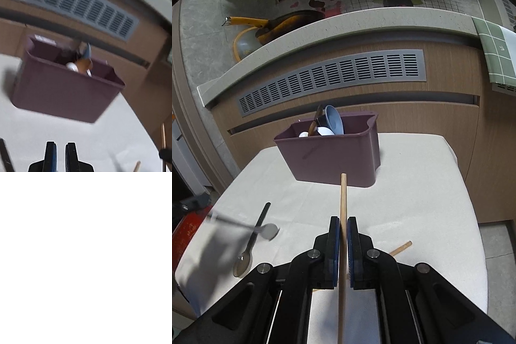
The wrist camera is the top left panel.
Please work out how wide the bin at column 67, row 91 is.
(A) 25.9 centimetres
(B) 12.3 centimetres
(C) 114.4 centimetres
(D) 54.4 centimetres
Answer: (B) 12.3 centimetres
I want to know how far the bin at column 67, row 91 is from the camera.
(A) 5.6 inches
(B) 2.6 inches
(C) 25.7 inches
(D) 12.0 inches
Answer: (D) 12.0 inches
